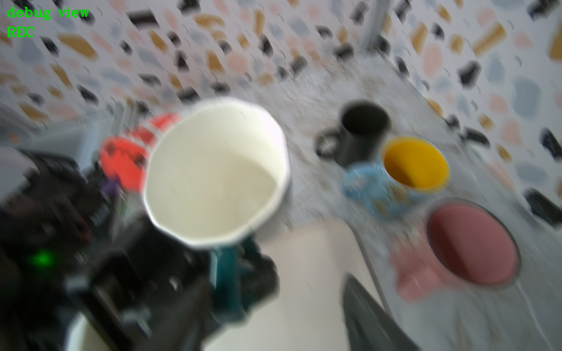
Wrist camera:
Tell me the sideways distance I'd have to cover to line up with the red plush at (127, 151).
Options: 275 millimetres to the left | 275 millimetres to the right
275 millimetres to the left
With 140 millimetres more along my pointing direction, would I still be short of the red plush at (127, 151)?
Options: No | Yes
Yes
